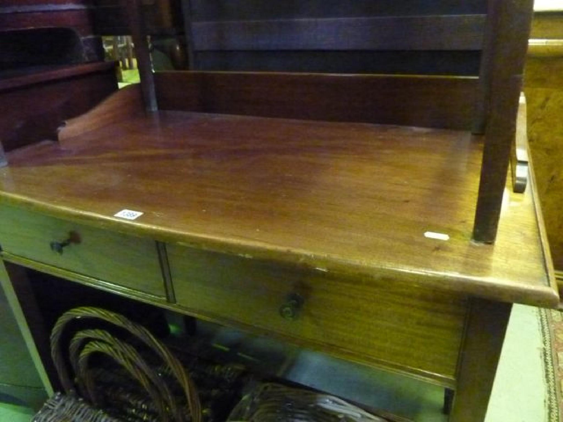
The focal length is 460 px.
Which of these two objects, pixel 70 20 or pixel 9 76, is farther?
pixel 70 20

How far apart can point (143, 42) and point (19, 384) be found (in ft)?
2.91

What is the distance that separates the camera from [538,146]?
1228 mm

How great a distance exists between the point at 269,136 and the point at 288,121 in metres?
0.12

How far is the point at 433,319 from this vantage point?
20.3 inches

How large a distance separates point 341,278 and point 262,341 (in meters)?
0.92

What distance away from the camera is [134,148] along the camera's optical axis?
2.90ft

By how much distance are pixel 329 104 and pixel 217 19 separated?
1.24ft

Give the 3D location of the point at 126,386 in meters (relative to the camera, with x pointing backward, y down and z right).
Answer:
(-1.04, 0.40, -0.35)

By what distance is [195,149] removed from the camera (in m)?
0.86

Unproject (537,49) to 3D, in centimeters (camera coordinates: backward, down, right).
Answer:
(-112, -39, 62)

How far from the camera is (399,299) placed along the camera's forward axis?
524 millimetres

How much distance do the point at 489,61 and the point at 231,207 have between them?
0.56 metres

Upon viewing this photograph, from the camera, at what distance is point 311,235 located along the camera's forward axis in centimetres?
53

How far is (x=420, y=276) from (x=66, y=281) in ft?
2.76

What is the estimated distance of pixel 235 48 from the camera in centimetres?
112

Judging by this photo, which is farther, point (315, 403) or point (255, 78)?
point (255, 78)

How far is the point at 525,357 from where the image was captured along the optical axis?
1.26 metres

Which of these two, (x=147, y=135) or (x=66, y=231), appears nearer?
(x=66, y=231)

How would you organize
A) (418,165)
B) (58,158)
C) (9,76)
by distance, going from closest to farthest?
1. (418,165)
2. (58,158)
3. (9,76)

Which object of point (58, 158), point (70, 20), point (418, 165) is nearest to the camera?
point (418, 165)

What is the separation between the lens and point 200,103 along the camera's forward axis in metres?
1.13

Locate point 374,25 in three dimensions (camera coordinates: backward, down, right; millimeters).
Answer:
(-967, -390, 197)
